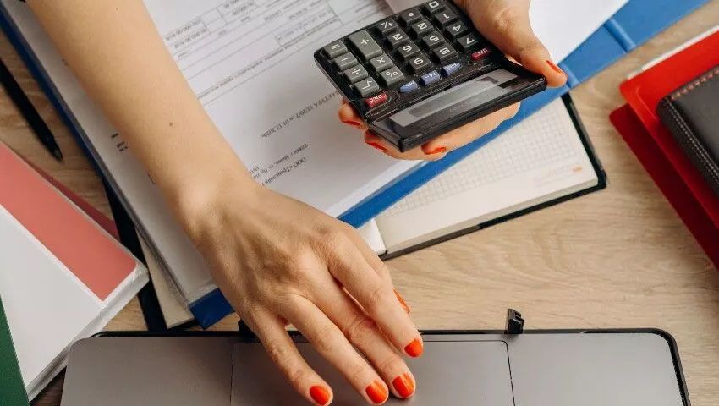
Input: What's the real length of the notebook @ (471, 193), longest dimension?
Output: 28.7 centimeters.
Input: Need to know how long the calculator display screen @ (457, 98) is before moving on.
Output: 7.2 centimeters.
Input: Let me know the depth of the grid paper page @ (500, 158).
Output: 67.6 centimeters.
